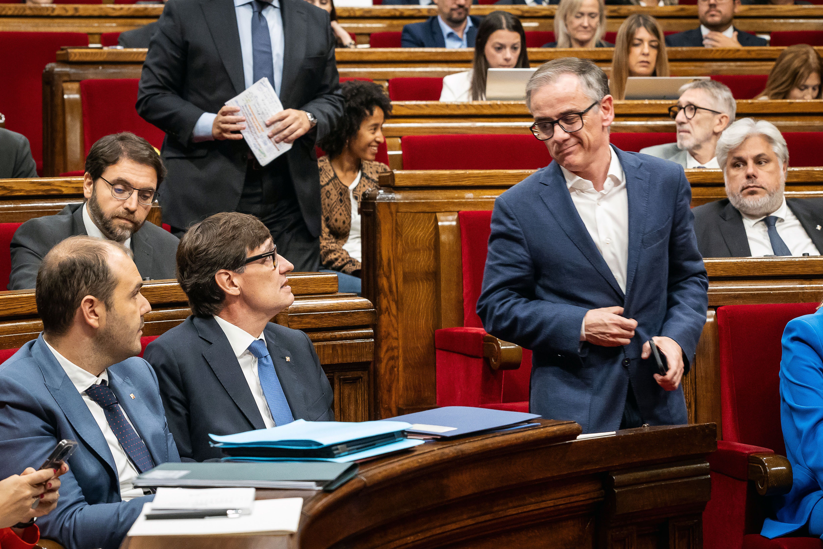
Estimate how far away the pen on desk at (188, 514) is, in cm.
538.7
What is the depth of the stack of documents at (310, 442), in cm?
568.0
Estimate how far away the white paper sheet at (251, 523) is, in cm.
527.4
